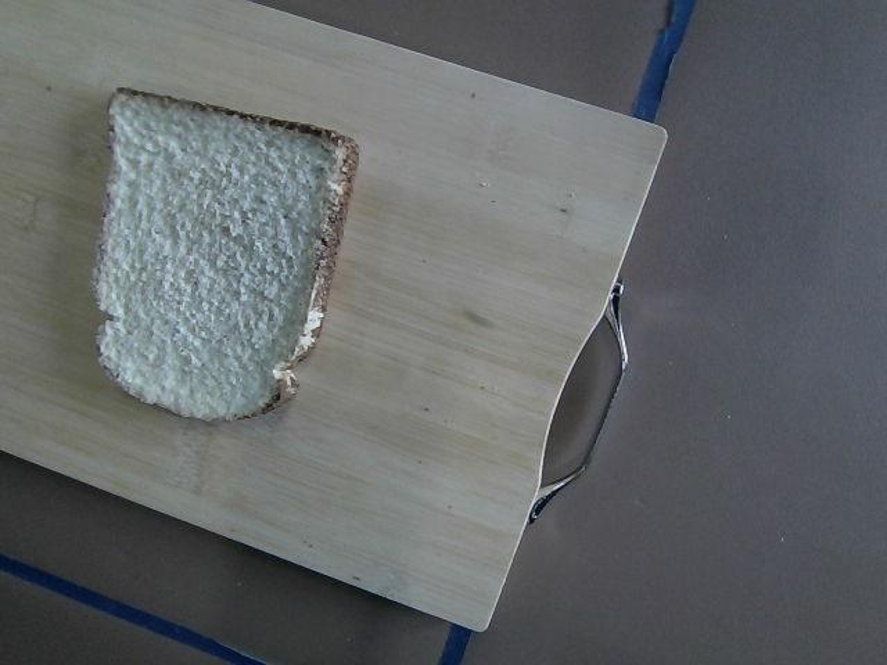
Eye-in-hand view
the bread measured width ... 113 mm
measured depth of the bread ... 299 mm
